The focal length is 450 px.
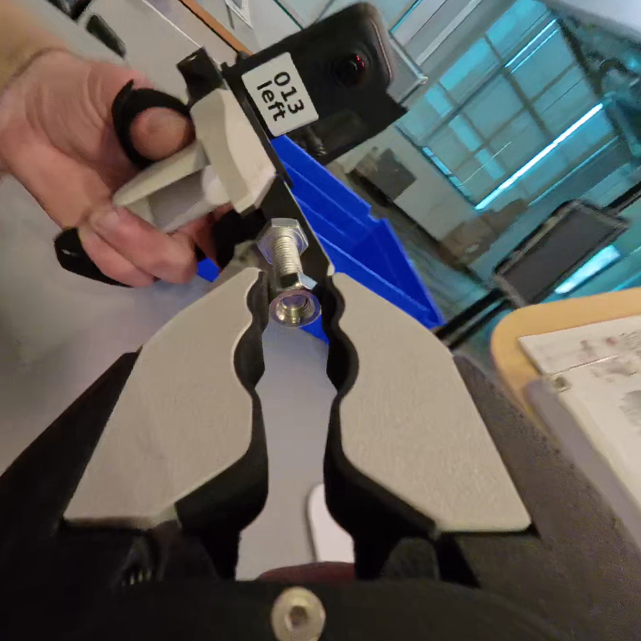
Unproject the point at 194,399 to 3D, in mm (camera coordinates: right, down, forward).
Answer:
(-24, 14, 83)

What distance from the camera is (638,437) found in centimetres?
25.7

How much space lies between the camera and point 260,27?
4.387 meters

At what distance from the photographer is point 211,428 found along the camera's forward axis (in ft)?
0.254

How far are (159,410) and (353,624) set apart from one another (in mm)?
47

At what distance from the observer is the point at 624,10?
3.394 meters

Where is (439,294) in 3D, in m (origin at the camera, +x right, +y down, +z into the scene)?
(1.283, -0.303, 5.038)

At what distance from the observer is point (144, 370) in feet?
0.291

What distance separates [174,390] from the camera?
0.084 metres

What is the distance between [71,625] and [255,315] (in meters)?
0.071

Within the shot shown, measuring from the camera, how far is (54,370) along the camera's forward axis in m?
0.239

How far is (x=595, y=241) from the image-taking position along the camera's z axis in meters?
1.131

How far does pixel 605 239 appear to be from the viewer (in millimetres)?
1111

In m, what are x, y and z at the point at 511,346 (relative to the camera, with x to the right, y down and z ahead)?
(0.125, 0.016, 0.306)
